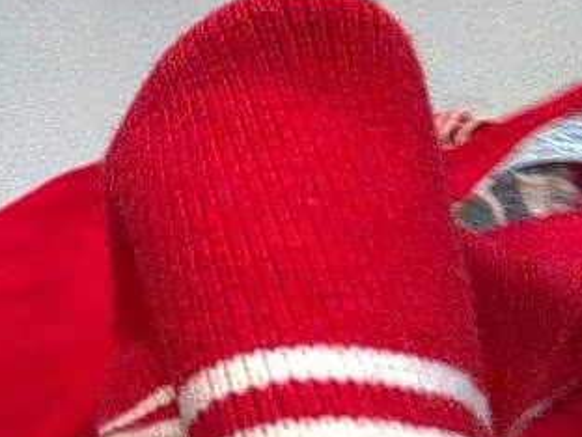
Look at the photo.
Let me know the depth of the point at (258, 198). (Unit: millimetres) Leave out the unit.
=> 62
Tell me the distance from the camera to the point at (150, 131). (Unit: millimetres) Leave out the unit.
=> 69
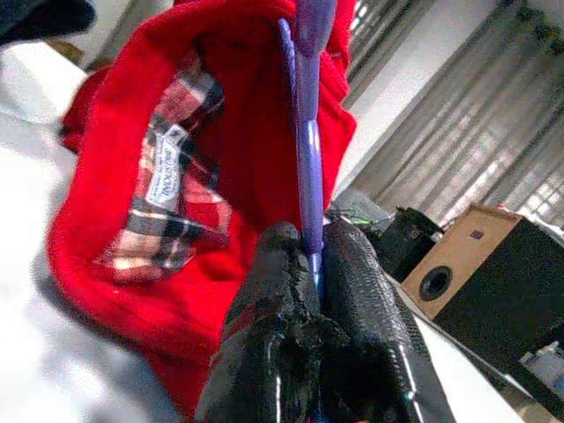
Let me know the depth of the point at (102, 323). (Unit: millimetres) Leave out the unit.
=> 151
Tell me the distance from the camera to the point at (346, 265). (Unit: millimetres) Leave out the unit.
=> 73
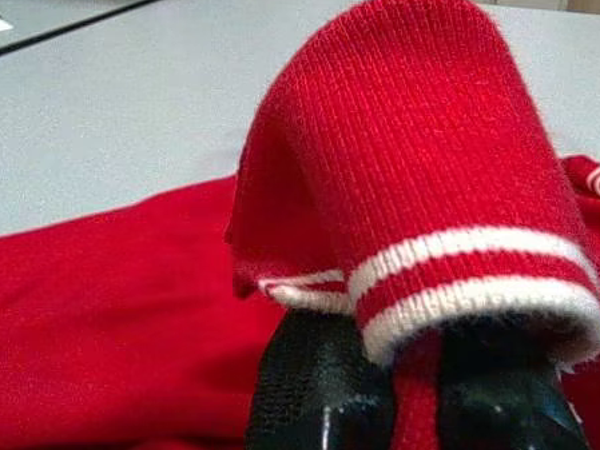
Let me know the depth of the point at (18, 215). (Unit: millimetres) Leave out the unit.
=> 334
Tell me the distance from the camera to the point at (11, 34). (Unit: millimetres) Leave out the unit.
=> 666
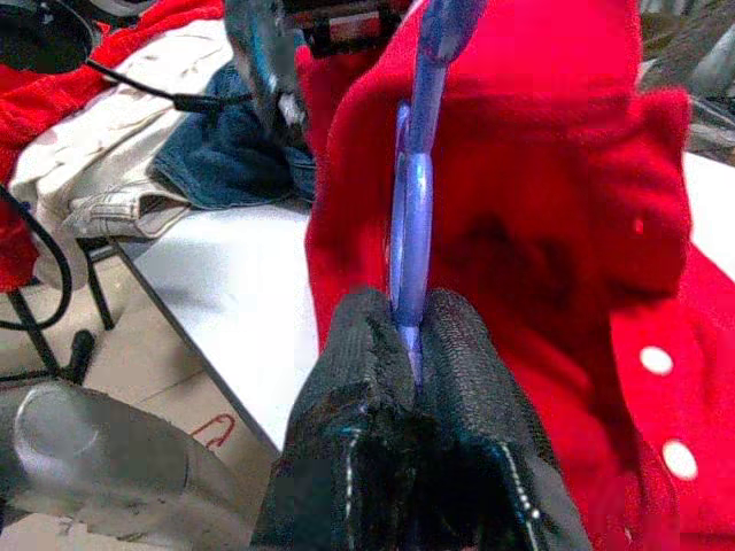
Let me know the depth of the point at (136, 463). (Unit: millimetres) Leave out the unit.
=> 376
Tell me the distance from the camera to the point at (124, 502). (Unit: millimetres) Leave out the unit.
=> 369
